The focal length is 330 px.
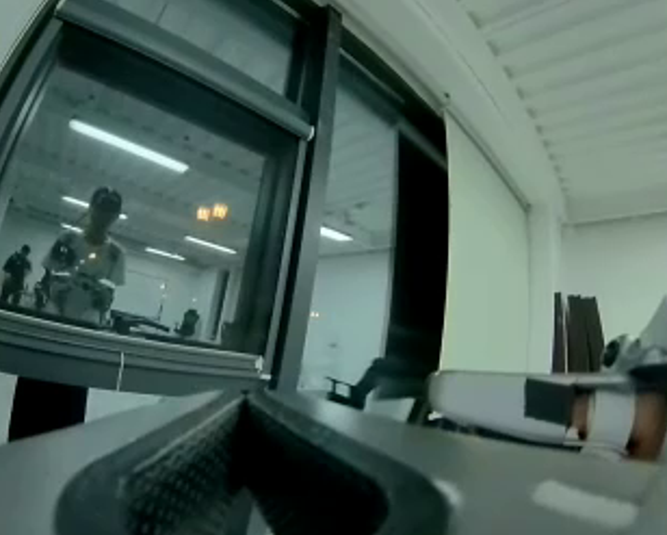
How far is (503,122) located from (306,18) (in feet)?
4.528

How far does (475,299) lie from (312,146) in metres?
1.150

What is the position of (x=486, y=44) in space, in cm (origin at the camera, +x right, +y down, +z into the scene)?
(84.7, -110.6, 147.6)

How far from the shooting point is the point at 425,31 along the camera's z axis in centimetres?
126.2

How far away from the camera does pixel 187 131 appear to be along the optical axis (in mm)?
729

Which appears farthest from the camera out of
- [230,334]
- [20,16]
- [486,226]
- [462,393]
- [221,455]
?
[486,226]

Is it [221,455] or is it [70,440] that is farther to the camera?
[221,455]

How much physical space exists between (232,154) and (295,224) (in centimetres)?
26.0

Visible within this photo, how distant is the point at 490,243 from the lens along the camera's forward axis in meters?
1.873

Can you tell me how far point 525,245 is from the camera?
8.330ft

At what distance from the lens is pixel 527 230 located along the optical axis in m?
2.686

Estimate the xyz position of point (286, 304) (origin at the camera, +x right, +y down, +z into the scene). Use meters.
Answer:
(-0.113, 0.093, 0.809)

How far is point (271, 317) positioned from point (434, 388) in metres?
0.650

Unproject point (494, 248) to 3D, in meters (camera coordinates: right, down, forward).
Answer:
(0.952, -0.102, 1.929)

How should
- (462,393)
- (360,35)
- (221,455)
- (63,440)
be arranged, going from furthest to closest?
(360,35) > (462,393) > (221,455) > (63,440)

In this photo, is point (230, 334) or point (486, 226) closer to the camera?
point (230, 334)

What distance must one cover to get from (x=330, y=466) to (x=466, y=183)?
1.833 meters

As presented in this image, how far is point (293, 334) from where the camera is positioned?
794 mm

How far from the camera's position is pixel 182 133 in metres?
0.721

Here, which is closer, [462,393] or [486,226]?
[462,393]

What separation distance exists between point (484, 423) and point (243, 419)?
0.120 m

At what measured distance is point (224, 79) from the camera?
0.691 m

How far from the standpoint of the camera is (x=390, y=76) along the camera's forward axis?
1.358 m
